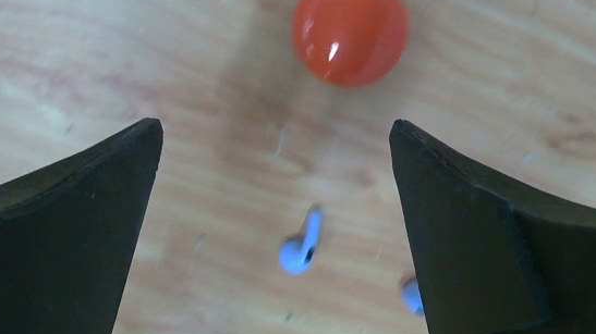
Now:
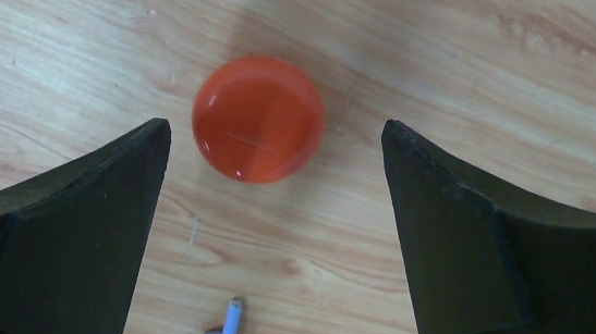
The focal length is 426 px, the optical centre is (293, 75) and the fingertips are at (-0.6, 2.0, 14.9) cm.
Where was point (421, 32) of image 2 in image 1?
out of view
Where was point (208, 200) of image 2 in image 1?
[296, 112]
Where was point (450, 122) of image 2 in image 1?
[512, 41]
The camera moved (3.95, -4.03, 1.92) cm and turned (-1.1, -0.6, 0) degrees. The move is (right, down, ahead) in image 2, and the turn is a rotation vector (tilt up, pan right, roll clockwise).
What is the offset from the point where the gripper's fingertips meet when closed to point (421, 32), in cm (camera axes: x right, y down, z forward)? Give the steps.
In image 1: out of view, so can't triangulate
Depth ≈ 16.9 cm
Right of the camera = (x - centre x) · depth / focal length = (421 - 293) · 16.9 / 426 = 5.1 cm
Down from the camera = (y - centre y) · depth / focal length = (32 - 75) · 16.9 / 426 = -1.7 cm
From the fingertips = (right, down, depth) - fingertips = (5.1, -1.7, 16.9) - (-0.6, 2.0, 14.9) = (5.7, -3.7, 2.0) cm
If I closed now, would that point be between the fingertips? no
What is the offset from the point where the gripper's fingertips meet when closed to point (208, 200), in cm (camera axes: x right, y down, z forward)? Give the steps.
In image 1: (296, 112)
Lens distortion: small
Without the rotation = (296, 112) rotated by (1.1, 0.6, 0) degrees = (300, 104)
Shift in y = 104 - 200 = -96 px
Pixels from centre = 104 - 75 = 29 px
Depth = (focal length · move down - pixels from centre · move ahead) / shift = (426 · (-4.03) - 29 · 1.92) / (-96) = (-1716.78 - 55.68) / (-96) = -1772.46 / (-96) = 18.5 cm
Right of the camera = (x - centre x) · depth / focal length = (208 - 293) · 18.5 / 426 = -3.7 cm
Down from the camera = (y - centre y) · depth / focal length = (200 - 75) · 18.5 / 426 = 5.4 cm
From the fingertips = (right, down, depth) - fingertips = (-3.7, 5.4, 18.5) - (-0.6, 2.0, 14.9) = (-3.1, 3.4, 3.6) cm
If I closed now, would that point be between the fingertips? no
